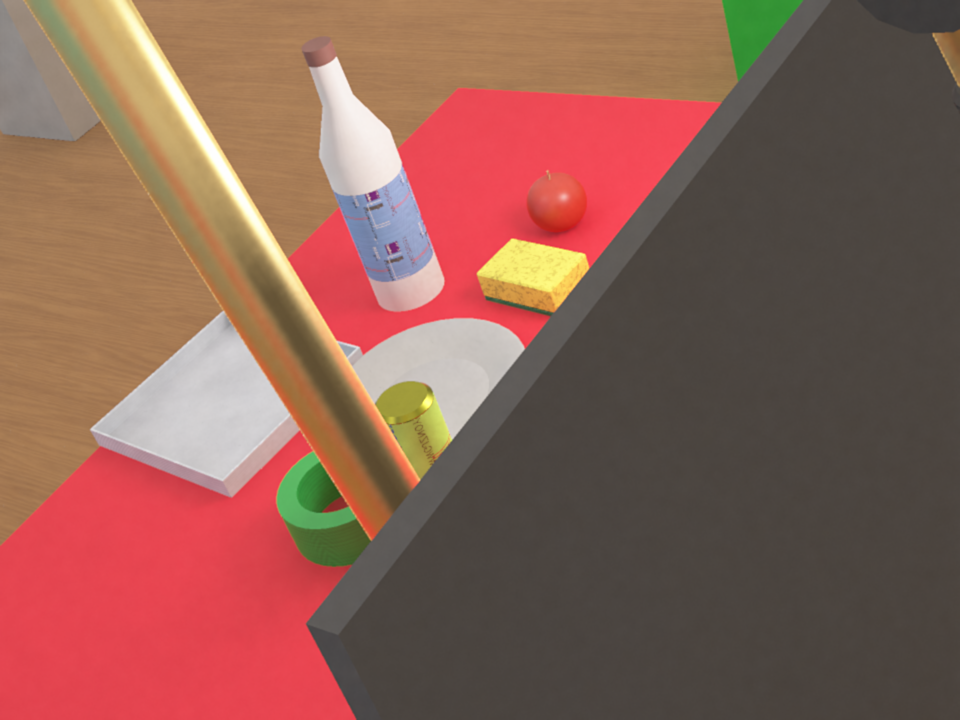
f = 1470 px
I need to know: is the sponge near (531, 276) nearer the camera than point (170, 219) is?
nope
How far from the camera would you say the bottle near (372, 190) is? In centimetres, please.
148 centimeters
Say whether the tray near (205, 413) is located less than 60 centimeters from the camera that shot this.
nope
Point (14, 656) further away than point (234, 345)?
nope
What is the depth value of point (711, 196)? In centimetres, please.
89 centimeters
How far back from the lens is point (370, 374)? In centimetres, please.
148 centimeters
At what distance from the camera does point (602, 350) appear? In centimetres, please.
81 centimeters
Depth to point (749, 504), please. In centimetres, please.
101 centimeters
